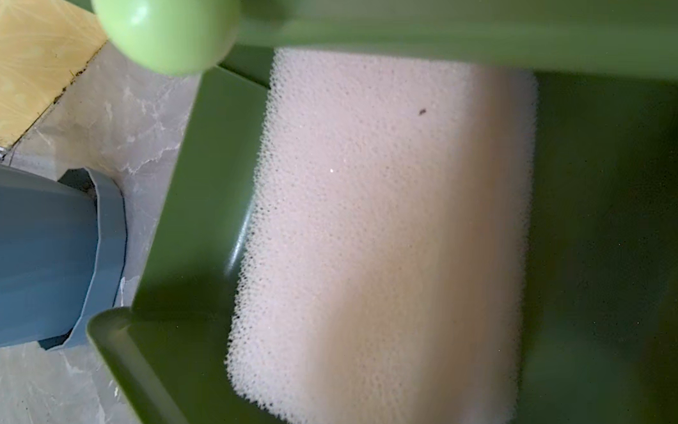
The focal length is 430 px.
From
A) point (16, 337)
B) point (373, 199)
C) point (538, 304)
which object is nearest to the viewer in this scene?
point (373, 199)

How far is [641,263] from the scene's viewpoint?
11.9cm

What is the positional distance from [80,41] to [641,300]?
20.34 inches

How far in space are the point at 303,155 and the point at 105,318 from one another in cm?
12.5

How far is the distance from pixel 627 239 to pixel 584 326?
1.08 inches

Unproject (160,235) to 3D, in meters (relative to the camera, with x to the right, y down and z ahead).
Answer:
(-0.079, 0.010, 0.198)

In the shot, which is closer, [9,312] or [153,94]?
[9,312]

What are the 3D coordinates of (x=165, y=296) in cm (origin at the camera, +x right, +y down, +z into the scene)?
(-8.0, 3.7, 20.7)

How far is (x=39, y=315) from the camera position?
304 millimetres

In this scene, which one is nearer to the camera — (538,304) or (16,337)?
(538,304)

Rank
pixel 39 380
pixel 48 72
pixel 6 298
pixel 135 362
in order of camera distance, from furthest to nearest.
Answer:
pixel 48 72, pixel 39 380, pixel 6 298, pixel 135 362

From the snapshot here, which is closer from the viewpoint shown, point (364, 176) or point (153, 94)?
point (364, 176)

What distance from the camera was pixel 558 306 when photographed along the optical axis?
0.132 metres

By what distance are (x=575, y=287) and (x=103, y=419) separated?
1.047 ft

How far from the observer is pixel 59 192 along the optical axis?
327 mm

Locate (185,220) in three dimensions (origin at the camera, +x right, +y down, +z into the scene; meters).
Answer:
(-0.070, 0.004, 0.204)

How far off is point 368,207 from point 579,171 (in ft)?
0.246

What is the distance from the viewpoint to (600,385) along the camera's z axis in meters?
0.121

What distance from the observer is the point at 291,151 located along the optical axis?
0.126 meters

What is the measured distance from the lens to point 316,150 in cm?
12.0

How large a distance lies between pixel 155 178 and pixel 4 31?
262 mm

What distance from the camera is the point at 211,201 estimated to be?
0.209 metres

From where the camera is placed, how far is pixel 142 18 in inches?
2.52
